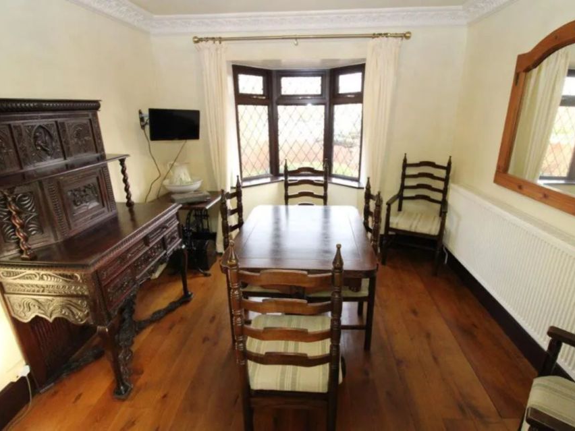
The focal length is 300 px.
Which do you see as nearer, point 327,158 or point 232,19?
point 232,19

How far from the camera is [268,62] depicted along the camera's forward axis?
3182 mm

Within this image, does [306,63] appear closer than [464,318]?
No

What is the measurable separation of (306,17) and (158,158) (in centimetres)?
200

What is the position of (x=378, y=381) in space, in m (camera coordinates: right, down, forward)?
(0.56, 1.00, 1.77)

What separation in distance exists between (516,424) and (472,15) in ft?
10.3

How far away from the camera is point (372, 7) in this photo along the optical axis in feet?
8.74

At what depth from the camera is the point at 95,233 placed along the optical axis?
6.01ft

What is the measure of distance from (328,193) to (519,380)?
250 centimetres

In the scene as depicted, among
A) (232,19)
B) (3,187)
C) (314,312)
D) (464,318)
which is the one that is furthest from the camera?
(232,19)

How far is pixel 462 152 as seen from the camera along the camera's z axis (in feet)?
9.43

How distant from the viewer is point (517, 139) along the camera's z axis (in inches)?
81.8

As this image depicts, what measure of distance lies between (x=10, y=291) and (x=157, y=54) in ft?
8.22

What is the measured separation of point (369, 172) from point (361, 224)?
44.7 inches

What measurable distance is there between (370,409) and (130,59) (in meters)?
3.27

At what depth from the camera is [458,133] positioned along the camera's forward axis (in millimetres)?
2958

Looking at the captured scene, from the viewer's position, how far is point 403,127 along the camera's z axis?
310 cm

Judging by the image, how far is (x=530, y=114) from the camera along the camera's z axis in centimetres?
196

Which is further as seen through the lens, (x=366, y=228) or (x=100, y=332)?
(x=366, y=228)

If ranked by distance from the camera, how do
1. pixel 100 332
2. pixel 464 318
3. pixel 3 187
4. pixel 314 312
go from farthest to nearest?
pixel 464 318, pixel 100 332, pixel 3 187, pixel 314 312

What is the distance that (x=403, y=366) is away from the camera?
187 centimetres

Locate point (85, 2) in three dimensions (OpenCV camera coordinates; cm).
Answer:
(-142, -151, 217)

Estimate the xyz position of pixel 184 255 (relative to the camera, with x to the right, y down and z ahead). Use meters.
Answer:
(-0.87, 0.34, 2.56)
